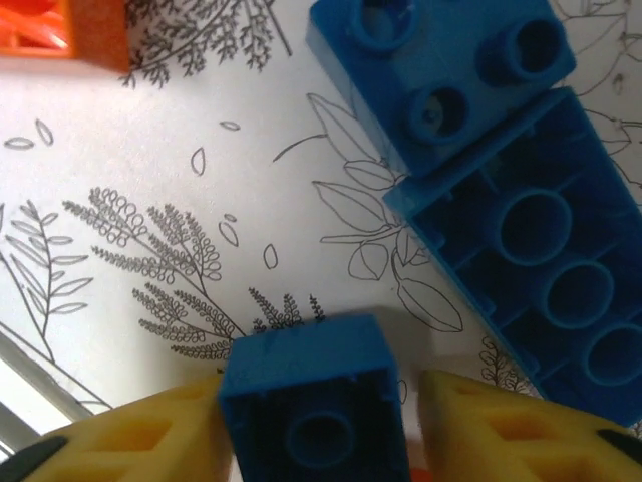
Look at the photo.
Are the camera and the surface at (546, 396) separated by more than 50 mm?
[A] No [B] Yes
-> B
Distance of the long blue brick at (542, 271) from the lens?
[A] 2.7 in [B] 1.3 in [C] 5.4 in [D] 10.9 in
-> A
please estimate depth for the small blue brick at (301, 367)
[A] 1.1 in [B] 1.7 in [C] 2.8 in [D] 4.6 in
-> C
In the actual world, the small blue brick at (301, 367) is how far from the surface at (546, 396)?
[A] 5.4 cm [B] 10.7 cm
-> A
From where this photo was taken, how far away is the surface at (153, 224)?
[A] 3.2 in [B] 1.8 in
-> A
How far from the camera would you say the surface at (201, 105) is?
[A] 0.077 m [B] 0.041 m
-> A
